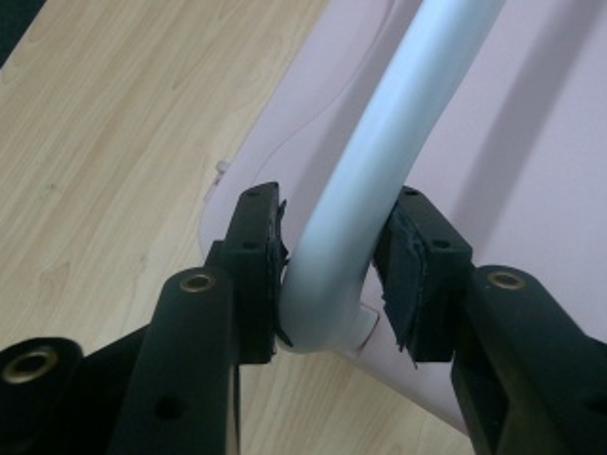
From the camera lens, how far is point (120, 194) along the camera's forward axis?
1.129ft

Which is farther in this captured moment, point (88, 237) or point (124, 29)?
point (124, 29)

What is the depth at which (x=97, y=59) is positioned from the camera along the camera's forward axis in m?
0.38

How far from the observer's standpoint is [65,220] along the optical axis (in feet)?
1.14

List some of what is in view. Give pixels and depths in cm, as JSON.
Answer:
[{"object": "handle", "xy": [403, 105], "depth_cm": 9.2}, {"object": "pink lid", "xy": [583, 143], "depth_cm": 18.5}]

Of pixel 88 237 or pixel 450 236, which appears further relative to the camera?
pixel 88 237

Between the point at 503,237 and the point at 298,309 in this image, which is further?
the point at 503,237

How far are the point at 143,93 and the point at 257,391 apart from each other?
268mm

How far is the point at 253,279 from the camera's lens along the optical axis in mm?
84

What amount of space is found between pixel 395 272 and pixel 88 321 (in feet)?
1.00

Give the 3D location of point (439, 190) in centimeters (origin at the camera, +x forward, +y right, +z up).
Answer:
(18.9, 6.2, 1.7)

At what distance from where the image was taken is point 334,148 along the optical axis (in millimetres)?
199

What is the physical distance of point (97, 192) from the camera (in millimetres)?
348

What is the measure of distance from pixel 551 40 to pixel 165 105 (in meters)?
0.29

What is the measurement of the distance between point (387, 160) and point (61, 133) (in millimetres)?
370

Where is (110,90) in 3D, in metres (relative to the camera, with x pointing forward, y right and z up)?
(0.369, -0.174, 0.124)

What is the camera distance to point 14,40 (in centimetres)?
130.8

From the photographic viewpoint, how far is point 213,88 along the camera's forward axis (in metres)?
0.35
